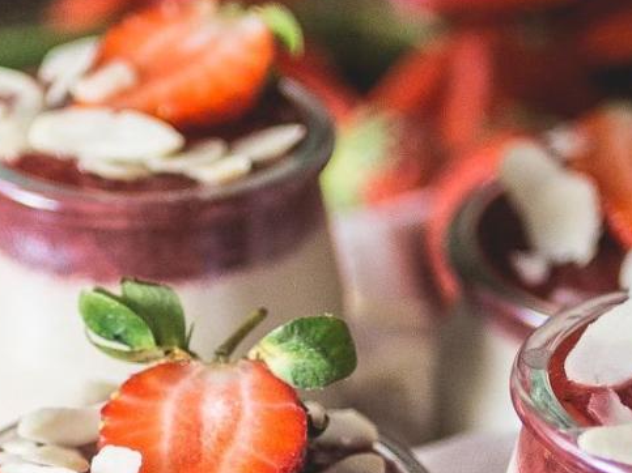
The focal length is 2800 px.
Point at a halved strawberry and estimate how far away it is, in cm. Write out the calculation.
Position in the image: (210, 439)
Endpoints: (102, 417), (302, 456)
Size in pixels = √((302 − 102)² + (456 − 417)²) = 204 px
Physical size ≈ 2.9 cm
Depth = focal length × physical size ÷ size in pixels = 2800 × 2.9 ÷ 204 = 39.8 cm
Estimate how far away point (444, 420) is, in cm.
51.1
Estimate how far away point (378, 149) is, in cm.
61.3
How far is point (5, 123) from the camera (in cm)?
47.4
